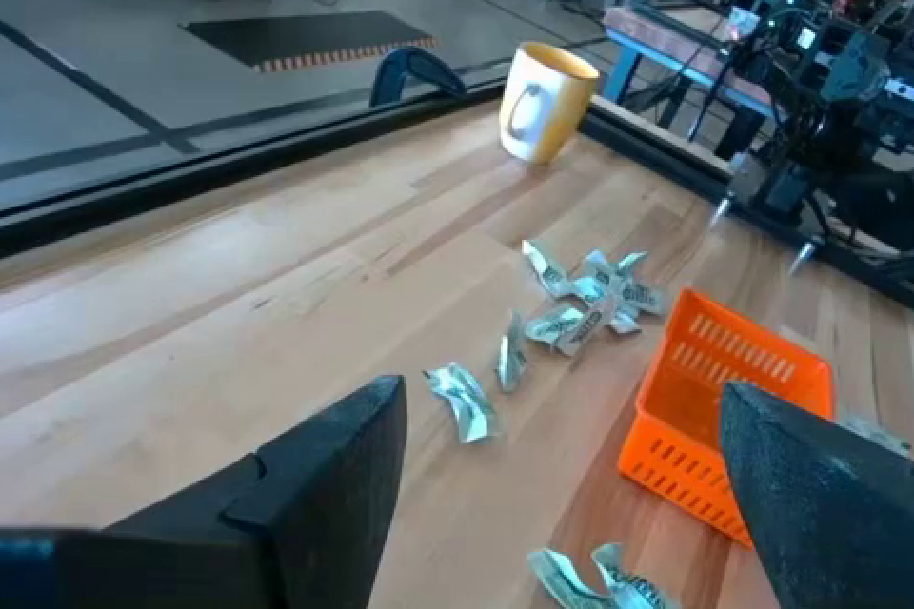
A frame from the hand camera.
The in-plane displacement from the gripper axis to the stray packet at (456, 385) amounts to 4.6 cm to the left and 11.0 cm down.
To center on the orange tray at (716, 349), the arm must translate right.
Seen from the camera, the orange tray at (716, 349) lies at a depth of 43.8 cm.
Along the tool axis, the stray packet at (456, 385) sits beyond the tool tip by 22.5 cm.
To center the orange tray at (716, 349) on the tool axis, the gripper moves 13.1 cm to the right and 12.2 cm down.
